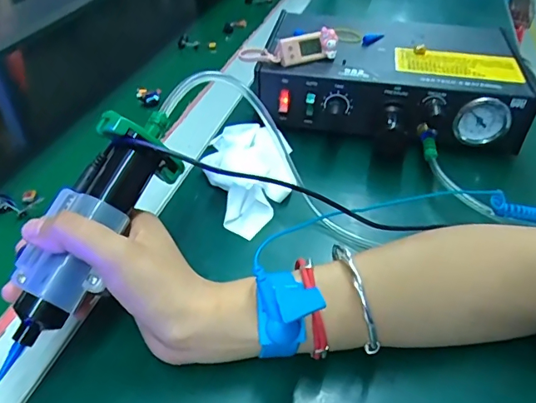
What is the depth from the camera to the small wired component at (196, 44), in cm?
62.3
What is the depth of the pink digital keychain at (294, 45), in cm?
41.7
